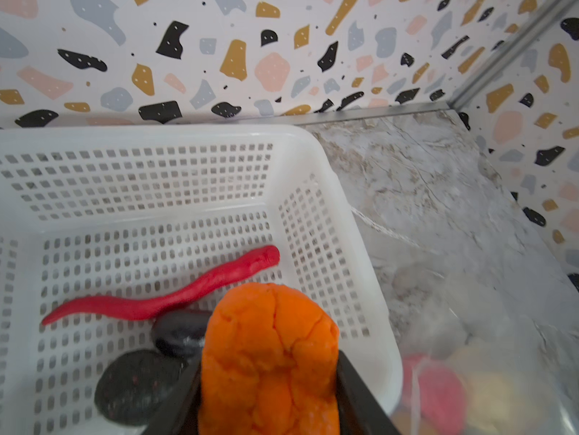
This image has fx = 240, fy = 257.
point (507, 262) camera distance = 45.3cm
point (169, 228) z distance from camera = 28.6cm
point (298, 232) to point (529, 97) dist = 58.1cm
point (529, 97) depth (from camera) = 54.7cm
point (339, 73) camera depth = 43.2cm
